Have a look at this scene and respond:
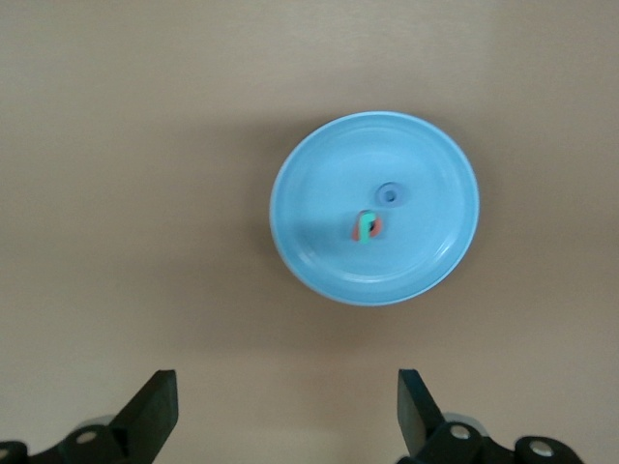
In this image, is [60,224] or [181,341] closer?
[60,224]

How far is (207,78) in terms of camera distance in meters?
0.337

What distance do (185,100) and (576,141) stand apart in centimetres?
36.4

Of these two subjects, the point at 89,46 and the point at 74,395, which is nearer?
the point at 89,46

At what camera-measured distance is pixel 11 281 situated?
0.429 meters

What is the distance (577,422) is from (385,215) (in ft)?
1.252

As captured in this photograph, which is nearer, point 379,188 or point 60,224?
point 379,188

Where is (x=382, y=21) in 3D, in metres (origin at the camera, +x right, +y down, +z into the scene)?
(0.059, -0.181, 0.313)

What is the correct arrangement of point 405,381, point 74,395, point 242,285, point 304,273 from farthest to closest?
point 74,395
point 242,285
point 304,273
point 405,381

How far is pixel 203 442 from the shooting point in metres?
0.516

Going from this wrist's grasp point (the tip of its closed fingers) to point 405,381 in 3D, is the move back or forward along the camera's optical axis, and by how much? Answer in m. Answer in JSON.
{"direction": "back", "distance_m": 0.027}

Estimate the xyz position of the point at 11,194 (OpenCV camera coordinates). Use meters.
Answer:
(-0.315, -0.043, 0.388)

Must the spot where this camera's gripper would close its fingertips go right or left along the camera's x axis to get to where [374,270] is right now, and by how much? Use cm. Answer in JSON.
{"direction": "right", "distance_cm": 7.6}

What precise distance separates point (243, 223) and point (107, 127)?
6.23 inches

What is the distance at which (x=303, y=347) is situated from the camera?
17.55 inches

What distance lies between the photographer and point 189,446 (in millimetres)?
521

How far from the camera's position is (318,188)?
1.204ft

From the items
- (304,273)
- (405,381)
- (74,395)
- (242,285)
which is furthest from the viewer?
(74,395)

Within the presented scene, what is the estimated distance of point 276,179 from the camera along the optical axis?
1.213 ft

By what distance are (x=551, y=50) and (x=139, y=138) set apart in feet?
1.241

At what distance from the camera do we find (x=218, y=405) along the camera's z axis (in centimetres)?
48.8

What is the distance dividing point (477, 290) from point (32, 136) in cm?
48.2

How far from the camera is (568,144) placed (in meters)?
0.345

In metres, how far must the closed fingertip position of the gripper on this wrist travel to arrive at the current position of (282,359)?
0.303

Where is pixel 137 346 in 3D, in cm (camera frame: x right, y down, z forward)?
(-21.4, 13.5, 45.7)

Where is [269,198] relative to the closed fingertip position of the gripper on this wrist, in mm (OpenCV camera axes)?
(-33, -100, 214)

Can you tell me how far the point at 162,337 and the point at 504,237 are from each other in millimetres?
403
